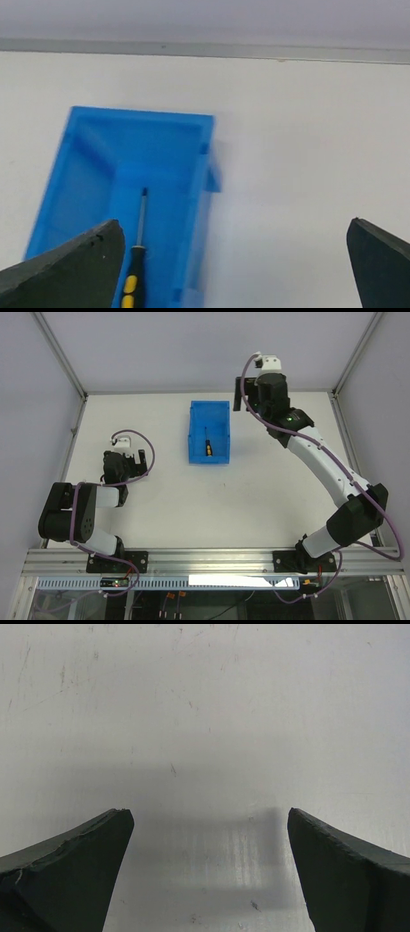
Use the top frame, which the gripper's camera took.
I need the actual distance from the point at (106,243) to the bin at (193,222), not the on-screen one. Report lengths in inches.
8.3

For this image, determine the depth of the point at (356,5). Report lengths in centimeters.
46.2

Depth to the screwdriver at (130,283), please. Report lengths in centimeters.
41.0

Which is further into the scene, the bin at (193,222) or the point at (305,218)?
point at (305,218)

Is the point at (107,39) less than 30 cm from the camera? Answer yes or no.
no

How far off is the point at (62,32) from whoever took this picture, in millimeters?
593

